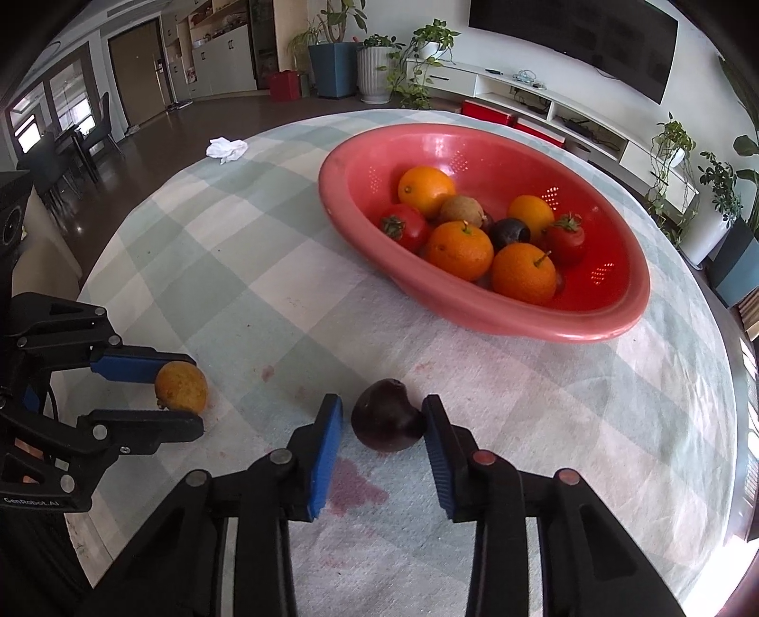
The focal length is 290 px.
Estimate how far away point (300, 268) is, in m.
0.17
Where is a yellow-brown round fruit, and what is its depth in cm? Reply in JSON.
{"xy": [181, 386], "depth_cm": 10.5}
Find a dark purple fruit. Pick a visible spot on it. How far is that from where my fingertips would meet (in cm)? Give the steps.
Where the fingertips would meet: pixel (382, 410), depth ≈ 12.9 cm
Dark purple fruit: pixel (387, 420), depth ≈ 10.7 cm
Ahead = object depth − fingertip depth = 10.7 − 12.9 = -2.2 cm
Right of the fingertips ≈ 0.1 cm
Down from the fingertips ≈ -0.2 cm
Total distance = √(ahead² + right² + down²) = √((-2.2)² + 0.1² + (-0.2)²) = 2.2 cm
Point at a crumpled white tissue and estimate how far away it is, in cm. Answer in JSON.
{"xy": [226, 148], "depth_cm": 24.8}
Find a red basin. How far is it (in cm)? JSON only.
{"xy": [475, 313], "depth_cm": 8.8}
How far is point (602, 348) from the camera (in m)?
0.15
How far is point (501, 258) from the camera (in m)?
0.15
